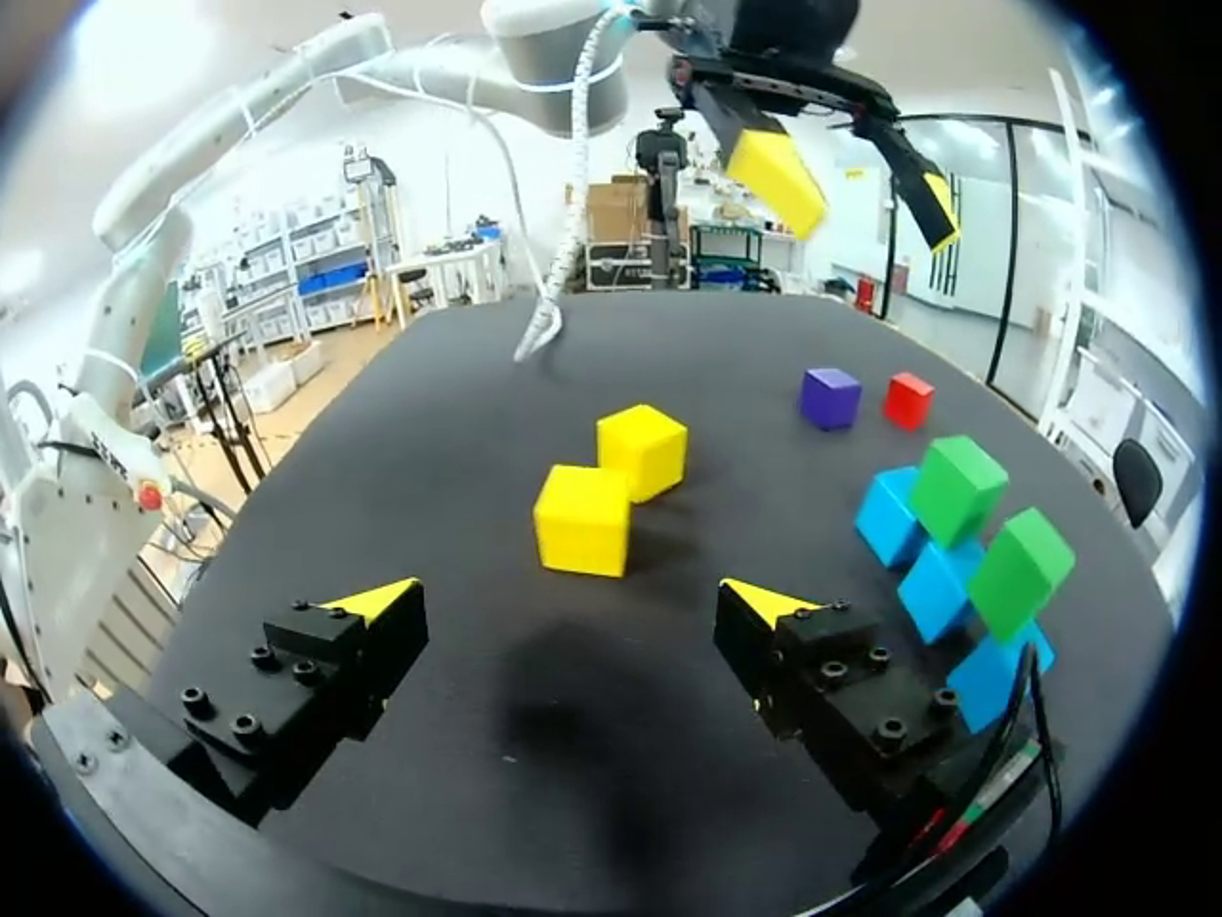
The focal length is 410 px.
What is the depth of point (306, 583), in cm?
14.2
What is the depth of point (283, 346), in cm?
352.4
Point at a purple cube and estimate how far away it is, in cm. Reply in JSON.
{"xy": [829, 402], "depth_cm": 21.7}
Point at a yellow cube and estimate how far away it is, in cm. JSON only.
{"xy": [583, 511], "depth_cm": 13.7}
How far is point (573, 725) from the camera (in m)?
0.099
